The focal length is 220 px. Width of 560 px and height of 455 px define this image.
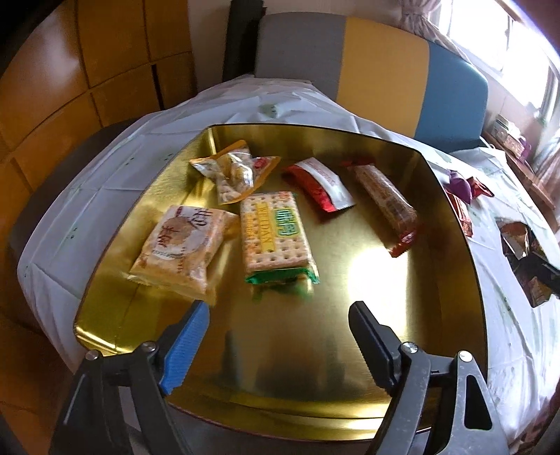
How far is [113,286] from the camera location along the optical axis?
131 mm

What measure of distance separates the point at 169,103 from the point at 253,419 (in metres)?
1.29

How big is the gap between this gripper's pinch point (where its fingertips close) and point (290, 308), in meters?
0.03

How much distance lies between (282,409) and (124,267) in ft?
0.52

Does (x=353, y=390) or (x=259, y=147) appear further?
(x=259, y=147)

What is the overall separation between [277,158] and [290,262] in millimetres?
118

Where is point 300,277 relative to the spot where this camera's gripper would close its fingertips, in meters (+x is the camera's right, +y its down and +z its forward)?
(0.018, -0.008, 0.037)

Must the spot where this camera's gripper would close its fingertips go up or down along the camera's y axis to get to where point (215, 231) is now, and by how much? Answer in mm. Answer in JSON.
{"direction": "up", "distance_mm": 44}

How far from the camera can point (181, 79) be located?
872 millimetres

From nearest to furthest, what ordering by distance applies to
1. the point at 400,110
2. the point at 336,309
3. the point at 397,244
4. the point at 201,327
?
the point at 201,327 → the point at 336,309 → the point at 397,244 → the point at 400,110

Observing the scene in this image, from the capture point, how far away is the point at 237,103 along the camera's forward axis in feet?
1.28

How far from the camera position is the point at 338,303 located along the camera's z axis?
0.15 meters

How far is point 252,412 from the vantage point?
0.11m

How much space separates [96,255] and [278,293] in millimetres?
209

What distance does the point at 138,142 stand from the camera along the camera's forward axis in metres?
0.33

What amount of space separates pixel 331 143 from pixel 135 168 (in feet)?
0.98

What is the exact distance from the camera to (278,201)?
0.19 meters

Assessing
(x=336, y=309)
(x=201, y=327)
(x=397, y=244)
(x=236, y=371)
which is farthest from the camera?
(x=397, y=244)

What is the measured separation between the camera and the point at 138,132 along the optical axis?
36.9 centimetres

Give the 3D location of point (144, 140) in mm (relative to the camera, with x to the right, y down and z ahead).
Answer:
(-267, -207, 334)

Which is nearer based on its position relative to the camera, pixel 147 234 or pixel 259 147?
pixel 147 234

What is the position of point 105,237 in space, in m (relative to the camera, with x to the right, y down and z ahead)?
(-0.205, -0.008, 0.196)

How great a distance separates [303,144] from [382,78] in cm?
76.5

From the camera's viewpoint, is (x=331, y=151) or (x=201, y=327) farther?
(x=331, y=151)

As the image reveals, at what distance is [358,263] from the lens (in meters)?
0.17

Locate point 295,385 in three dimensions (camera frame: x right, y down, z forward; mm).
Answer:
(12, 94, 119)

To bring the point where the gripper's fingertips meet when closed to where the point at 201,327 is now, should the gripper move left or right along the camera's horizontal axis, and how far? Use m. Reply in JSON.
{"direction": "left", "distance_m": 0.039}
